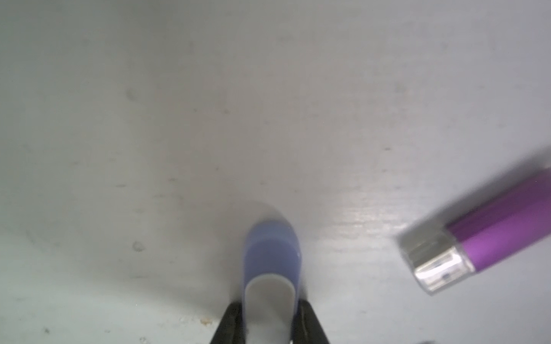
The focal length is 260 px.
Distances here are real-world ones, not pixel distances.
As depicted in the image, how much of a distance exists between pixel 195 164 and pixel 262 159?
0.060 feet

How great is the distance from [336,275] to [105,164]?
0.256 feet

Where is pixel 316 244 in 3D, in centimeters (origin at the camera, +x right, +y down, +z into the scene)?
(1.3, 2.1, 8.2)

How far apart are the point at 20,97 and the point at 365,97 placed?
0.08 metres

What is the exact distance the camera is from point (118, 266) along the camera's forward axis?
8.5 centimetres

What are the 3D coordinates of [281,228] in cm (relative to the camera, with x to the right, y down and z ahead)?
(0.2, 1.6, 7.9)

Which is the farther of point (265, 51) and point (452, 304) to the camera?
point (452, 304)

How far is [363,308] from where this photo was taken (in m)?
0.10

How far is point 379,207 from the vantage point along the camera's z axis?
0.08 m

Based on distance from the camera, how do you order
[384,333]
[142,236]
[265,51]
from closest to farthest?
[265,51] → [142,236] → [384,333]

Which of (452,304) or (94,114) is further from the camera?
(452,304)

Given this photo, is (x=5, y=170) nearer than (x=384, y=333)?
Yes

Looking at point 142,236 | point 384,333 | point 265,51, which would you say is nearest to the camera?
point 265,51

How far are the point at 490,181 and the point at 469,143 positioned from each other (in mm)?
15

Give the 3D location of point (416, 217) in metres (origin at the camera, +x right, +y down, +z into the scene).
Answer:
(0.043, 0.013, 0.078)

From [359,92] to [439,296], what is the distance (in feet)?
0.25

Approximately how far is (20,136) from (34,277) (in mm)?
49

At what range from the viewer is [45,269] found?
0.278 ft

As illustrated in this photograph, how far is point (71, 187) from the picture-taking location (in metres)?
0.07

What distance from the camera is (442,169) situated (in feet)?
0.23

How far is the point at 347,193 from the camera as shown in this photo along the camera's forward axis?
7.4 cm

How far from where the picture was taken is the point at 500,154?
2.71 inches

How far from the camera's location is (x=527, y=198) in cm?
6.9
